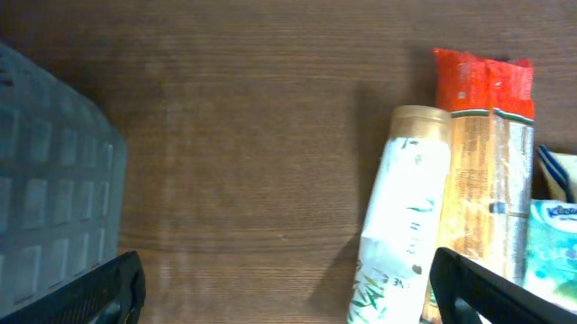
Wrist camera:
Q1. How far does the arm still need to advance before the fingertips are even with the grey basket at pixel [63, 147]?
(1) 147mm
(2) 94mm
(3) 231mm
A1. (2)

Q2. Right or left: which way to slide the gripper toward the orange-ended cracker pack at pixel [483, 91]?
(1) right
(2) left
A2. (1)

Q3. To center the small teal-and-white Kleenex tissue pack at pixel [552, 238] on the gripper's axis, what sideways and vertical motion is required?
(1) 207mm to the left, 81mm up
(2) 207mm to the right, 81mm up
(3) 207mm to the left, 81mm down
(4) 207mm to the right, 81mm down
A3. (4)

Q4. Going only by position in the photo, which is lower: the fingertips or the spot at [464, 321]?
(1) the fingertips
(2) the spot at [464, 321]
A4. (2)

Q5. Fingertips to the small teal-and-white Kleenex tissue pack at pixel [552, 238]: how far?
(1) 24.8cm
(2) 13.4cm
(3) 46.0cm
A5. (1)

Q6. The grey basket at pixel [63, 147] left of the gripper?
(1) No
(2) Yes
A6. (2)

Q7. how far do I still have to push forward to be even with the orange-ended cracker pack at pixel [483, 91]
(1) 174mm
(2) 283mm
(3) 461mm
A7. (1)

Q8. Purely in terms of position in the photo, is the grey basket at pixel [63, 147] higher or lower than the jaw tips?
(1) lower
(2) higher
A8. (2)

